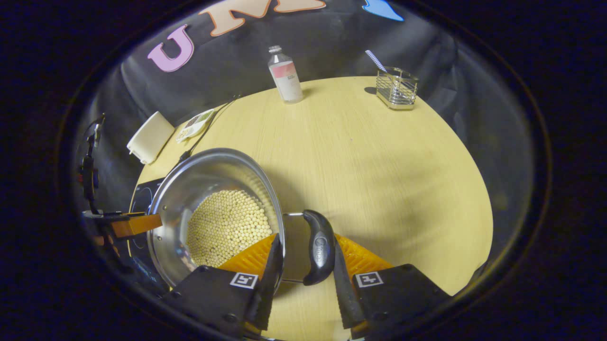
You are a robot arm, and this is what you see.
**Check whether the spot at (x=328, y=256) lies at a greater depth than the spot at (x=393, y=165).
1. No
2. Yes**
1. No

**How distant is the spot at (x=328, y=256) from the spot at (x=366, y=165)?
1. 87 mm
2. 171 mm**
2. 171 mm

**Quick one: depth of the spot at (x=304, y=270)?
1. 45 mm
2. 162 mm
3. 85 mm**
2. 162 mm

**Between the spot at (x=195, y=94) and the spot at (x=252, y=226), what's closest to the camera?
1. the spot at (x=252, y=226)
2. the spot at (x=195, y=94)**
1. the spot at (x=252, y=226)

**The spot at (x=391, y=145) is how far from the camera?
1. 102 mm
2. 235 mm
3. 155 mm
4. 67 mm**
2. 235 mm

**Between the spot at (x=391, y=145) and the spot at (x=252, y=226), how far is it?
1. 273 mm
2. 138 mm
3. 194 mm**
1. 273 mm

